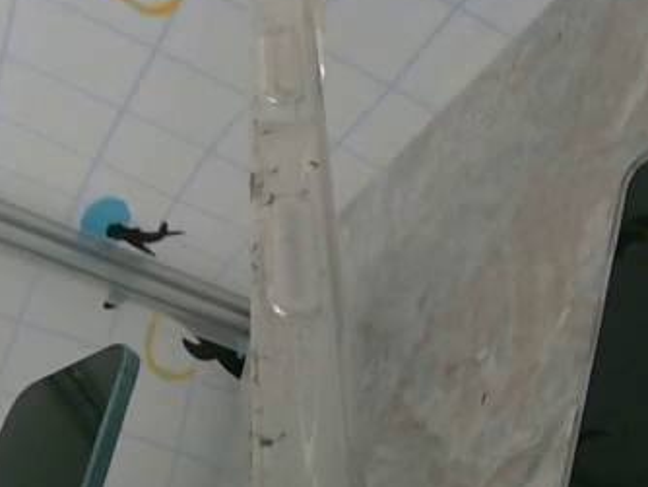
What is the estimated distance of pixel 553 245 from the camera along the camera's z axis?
0.352 metres

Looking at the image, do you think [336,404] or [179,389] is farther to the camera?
[179,389]

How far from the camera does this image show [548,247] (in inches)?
13.97

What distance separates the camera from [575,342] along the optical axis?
311mm

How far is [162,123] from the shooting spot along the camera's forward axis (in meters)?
0.598

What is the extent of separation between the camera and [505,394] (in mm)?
338

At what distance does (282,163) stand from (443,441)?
0.959 feet

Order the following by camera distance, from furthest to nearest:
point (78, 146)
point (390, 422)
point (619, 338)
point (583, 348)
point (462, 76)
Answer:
point (78, 146)
point (462, 76)
point (390, 422)
point (583, 348)
point (619, 338)

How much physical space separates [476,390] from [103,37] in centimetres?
35.9

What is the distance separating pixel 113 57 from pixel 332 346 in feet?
1.681

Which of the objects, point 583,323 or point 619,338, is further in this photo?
point 583,323

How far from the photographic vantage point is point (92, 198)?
27.12 inches

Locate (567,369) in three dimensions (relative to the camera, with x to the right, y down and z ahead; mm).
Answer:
(99, 51, 308)

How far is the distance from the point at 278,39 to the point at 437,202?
14.53 inches

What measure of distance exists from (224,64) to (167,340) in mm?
319

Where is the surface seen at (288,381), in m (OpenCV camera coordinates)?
(-0.004, 0.015, 0.081)

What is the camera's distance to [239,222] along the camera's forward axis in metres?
0.687

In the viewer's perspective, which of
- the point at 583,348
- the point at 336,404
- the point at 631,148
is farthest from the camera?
the point at 631,148

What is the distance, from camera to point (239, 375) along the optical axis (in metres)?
0.777

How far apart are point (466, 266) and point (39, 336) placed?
0.447 metres

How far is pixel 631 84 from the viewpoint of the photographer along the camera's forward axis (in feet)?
1.146

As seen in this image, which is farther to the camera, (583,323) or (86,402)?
(583,323)

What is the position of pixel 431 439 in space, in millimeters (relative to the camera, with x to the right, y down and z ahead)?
(54, 98, 376)
